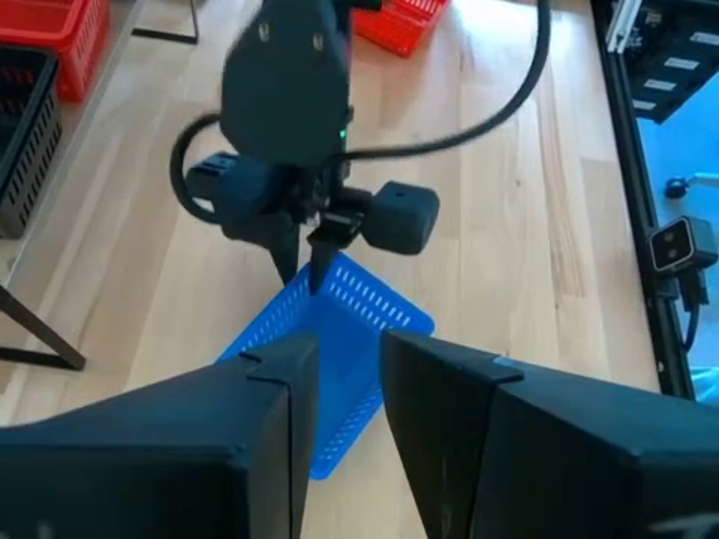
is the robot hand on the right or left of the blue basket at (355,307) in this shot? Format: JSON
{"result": "left"}
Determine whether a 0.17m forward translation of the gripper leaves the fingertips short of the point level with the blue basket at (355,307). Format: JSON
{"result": true}
